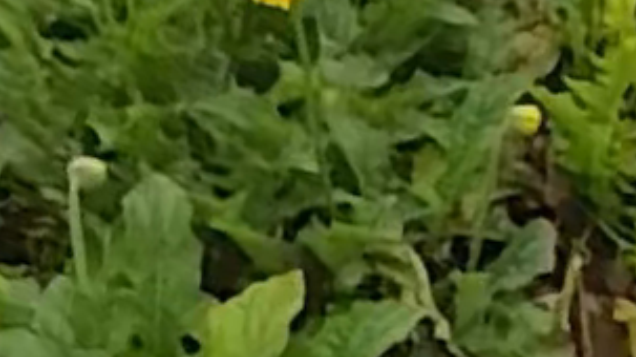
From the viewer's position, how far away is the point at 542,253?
1381 mm

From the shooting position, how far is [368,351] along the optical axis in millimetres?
1080

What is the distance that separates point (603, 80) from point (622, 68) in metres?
0.025

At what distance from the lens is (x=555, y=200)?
1526 millimetres

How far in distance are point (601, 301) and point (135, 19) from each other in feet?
1.916

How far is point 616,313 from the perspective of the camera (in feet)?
5.189

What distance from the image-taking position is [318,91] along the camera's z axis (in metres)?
1.409

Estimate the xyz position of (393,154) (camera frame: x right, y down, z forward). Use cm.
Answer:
(7.6, -2.4, 146.6)

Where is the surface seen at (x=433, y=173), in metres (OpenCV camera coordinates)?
(0.116, -0.005, 1.456)

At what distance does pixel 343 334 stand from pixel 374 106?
451mm

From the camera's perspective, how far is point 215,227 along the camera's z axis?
1252mm

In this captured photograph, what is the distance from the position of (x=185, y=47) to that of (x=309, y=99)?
0.171 meters

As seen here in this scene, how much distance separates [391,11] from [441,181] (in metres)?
0.293

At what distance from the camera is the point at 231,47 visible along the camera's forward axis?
5.581ft

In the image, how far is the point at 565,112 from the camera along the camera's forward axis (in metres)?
1.425

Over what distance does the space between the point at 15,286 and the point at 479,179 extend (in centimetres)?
48.1

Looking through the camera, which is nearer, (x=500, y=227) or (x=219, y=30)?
(x=500, y=227)

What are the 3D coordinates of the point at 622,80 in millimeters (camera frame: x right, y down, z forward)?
(340, -110, 1611)

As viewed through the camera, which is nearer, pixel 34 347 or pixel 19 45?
pixel 34 347

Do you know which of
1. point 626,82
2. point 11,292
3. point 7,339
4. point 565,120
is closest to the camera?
point 7,339

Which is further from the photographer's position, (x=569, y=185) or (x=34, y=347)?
(x=569, y=185)

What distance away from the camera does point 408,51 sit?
5.440 feet

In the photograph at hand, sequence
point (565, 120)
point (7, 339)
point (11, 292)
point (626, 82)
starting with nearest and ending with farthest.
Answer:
point (7, 339) < point (11, 292) < point (565, 120) < point (626, 82)
